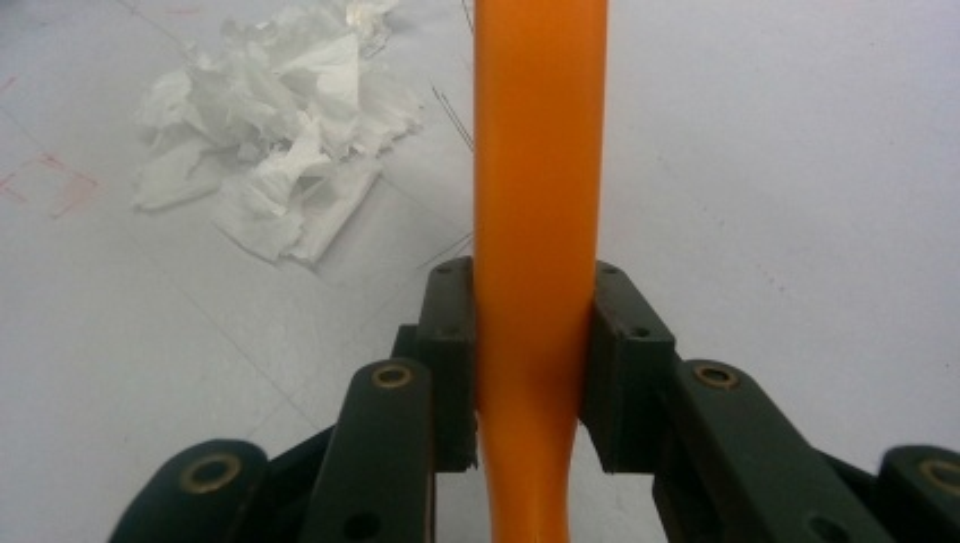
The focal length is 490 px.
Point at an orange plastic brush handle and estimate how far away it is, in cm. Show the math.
Pixel: (537, 170)
Opposite edges: (474, 271), (594, 271)
Apparent size = 594 - 474 = 120 px
Actual size ≈ 2.1 cm
Distance from the camera = focal length · actual size / apparent size = 490 · 2.1 / 120 = 8.6 cm
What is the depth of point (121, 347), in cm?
18.2
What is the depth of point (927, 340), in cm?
17.3
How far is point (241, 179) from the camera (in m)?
0.218
